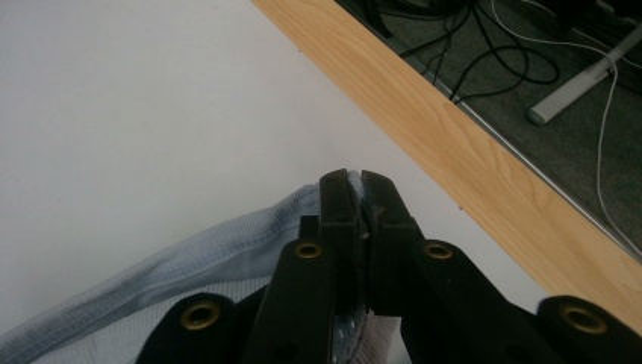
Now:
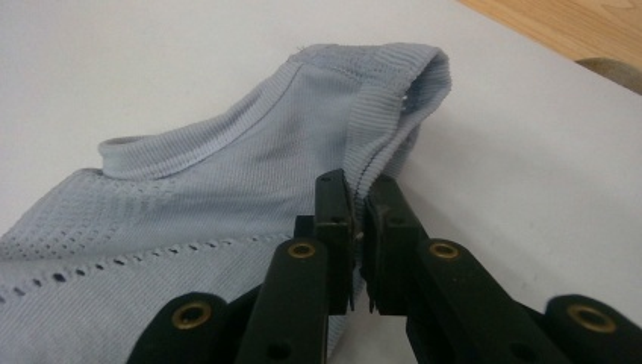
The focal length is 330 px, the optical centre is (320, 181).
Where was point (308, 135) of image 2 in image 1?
out of view
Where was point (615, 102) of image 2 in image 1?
out of view
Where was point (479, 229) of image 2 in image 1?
out of view
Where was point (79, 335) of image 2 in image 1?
out of view
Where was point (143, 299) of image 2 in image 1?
out of view
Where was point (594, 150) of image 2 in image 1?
out of view
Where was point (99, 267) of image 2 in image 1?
out of view
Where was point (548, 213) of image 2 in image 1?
out of view
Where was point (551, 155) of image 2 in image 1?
out of view
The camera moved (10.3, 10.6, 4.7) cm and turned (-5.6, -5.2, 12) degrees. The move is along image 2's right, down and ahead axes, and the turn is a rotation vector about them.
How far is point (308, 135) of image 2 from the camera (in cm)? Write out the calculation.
Match in image 1: out of view, so can't triangulate
Estimated depth ≈ 11.9 cm
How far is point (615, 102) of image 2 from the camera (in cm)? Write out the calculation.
Match in image 1: out of view, so can't triangulate
Estimated depth ≈ 15.0 cm
